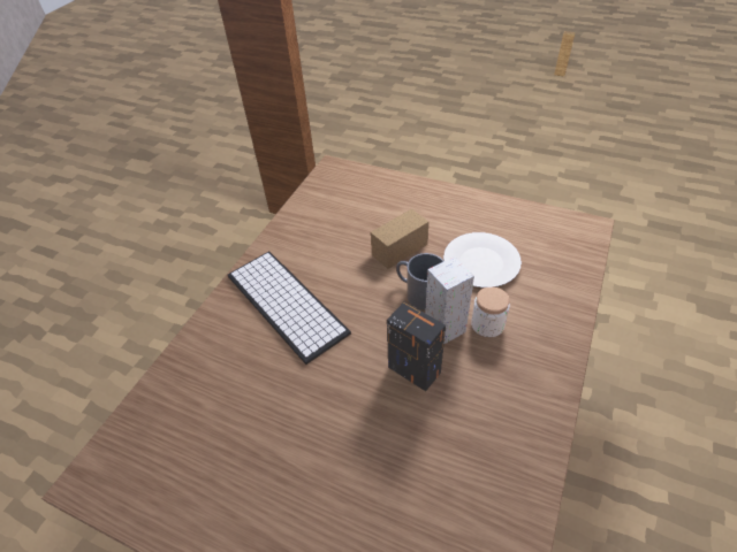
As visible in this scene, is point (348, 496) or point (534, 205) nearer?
point (348, 496)

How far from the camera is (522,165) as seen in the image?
2794 mm

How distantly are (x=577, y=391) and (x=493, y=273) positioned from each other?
1.185 ft

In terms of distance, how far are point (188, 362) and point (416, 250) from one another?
63.3 centimetres

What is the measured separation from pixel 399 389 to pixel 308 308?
30.2 cm

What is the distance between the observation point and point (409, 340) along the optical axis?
1.021 meters

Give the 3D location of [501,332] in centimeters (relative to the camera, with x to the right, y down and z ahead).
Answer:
(30.5, 13.1, 119.8)

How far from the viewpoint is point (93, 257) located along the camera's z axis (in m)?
2.465

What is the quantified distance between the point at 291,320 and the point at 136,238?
163.5 centimetres

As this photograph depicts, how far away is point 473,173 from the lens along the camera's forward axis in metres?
2.766

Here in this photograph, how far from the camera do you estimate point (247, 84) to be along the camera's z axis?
6.875 feet

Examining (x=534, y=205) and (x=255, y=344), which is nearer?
(x=255, y=344)

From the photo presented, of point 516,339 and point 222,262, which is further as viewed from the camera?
point 222,262

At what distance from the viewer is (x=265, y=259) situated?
1383mm

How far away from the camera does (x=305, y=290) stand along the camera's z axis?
130.3 cm

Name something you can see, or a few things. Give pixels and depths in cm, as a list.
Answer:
- keyboard (289,307): 126.4 cm
- jar (489,312): 113.2 cm
- box (400,238): 131.2 cm

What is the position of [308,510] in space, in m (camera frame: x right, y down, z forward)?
(-0.111, 0.430, 0.959)

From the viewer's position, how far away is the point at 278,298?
1.285 metres
